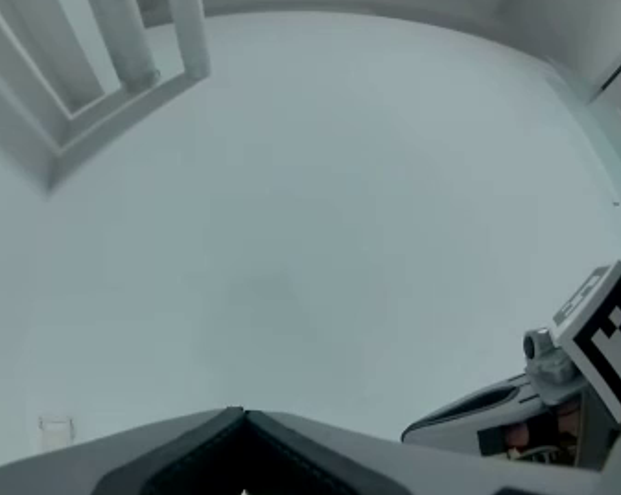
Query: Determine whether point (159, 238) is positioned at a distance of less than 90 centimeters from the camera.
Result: yep
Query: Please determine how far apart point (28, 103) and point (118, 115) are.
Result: roughly 301 millimeters
